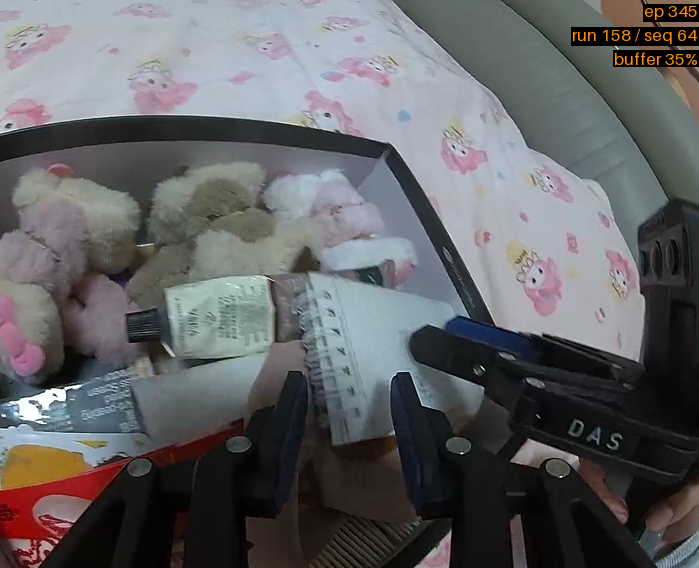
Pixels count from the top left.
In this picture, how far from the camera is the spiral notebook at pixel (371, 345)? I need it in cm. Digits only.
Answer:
14.7
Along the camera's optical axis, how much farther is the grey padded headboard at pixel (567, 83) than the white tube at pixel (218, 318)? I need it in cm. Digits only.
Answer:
43.4
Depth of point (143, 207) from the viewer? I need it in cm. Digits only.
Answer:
15.7
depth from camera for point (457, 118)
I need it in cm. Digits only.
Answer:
44.0
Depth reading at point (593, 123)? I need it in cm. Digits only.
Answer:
54.0
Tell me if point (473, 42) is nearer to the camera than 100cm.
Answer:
yes
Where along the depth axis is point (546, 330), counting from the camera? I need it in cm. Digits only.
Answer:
34.8
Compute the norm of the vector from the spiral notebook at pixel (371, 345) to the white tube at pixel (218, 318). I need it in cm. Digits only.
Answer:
6.7
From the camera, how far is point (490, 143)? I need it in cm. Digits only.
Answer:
46.6
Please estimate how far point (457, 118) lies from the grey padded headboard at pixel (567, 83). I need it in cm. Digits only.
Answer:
44.5
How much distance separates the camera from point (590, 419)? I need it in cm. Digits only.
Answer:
7.7
